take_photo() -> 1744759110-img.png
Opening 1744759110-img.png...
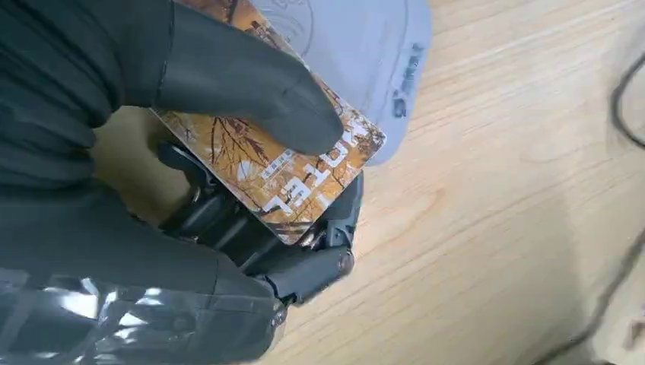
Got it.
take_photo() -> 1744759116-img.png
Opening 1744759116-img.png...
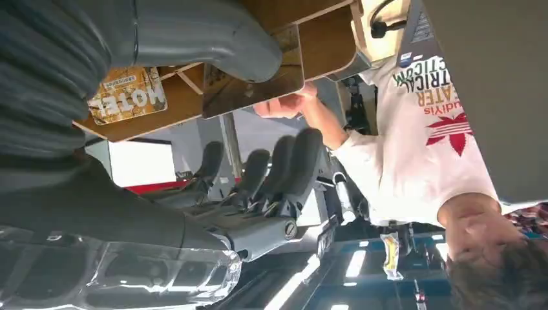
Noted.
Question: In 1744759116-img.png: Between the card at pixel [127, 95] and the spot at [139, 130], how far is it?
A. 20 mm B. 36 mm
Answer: B.

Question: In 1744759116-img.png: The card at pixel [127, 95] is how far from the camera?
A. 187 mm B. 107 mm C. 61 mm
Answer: A.

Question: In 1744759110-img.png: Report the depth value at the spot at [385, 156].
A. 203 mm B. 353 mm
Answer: A.

